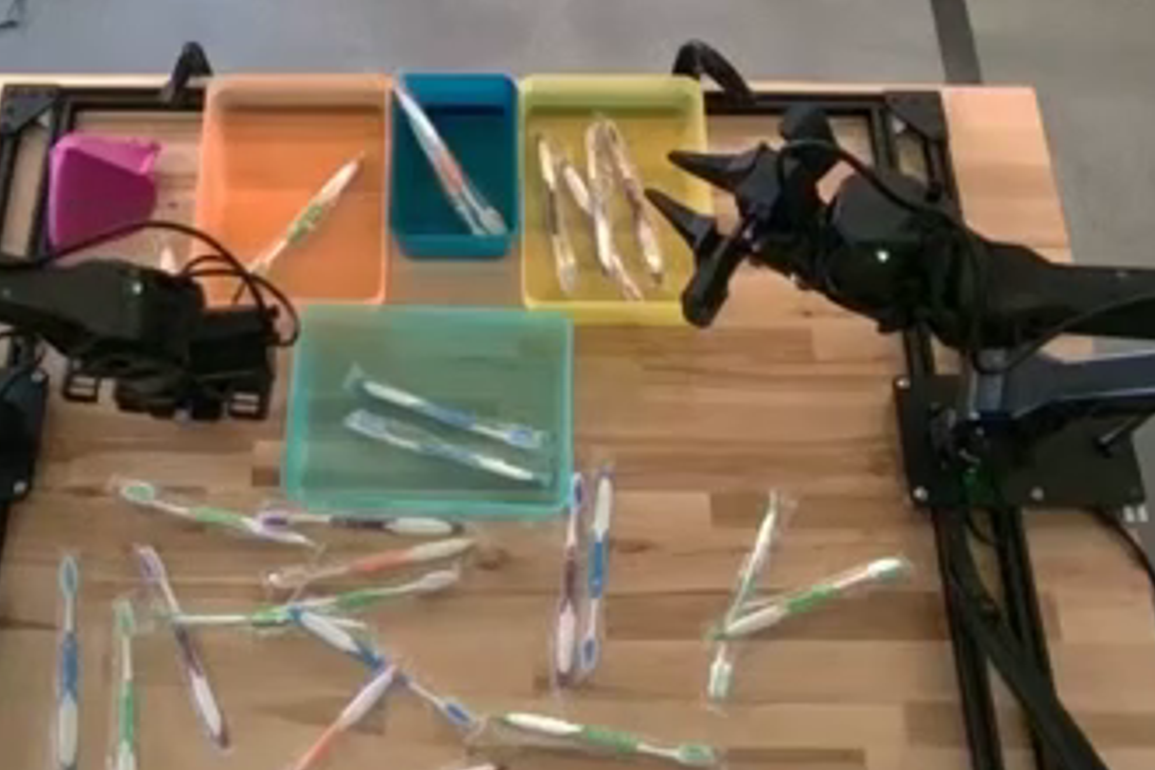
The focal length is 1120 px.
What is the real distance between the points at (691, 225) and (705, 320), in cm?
7.4
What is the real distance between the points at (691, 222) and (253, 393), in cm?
40.0
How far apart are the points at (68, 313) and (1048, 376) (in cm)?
75.5
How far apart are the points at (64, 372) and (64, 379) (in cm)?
0.6
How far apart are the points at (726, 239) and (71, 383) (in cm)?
56.6
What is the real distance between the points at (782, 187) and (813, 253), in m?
0.07
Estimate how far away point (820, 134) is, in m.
0.85
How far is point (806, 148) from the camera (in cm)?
85.1
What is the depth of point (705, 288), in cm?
82.2
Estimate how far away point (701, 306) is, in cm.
82.4
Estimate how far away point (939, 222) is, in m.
0.73
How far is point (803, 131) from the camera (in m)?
0.85
